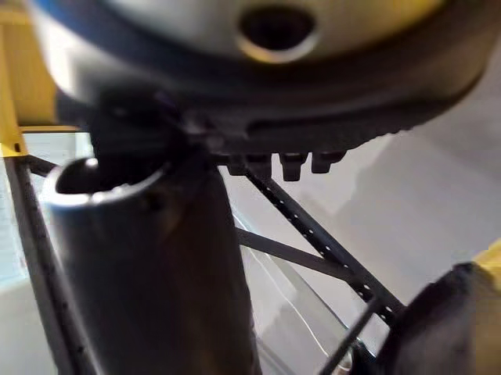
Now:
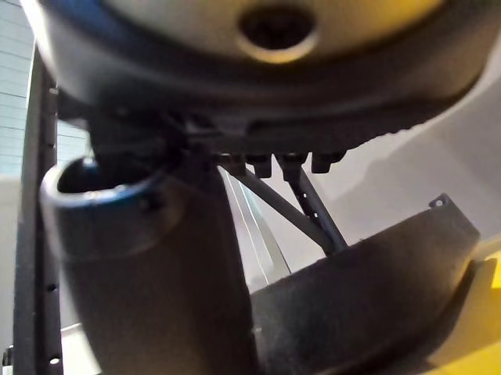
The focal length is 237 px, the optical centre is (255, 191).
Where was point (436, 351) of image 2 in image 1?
out of view
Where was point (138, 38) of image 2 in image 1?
on the gripper
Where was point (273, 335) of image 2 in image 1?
out of view
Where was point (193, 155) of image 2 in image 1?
on the gripper
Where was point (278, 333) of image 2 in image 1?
out of view
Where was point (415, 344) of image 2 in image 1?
out of view
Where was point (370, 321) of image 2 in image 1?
out of view
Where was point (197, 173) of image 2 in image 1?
on the gripper
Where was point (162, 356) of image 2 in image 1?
out of view
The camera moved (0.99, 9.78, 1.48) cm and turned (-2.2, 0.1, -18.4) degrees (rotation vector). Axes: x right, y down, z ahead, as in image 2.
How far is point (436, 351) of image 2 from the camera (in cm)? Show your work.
Same point in image 1: out of view, so can't triangulate
Estimated depth: about 9.7 cm
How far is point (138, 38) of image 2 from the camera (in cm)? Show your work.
Same point in image 1: it moves with the camera, so can't triangulate
Estimated depth: about 4.5 cm
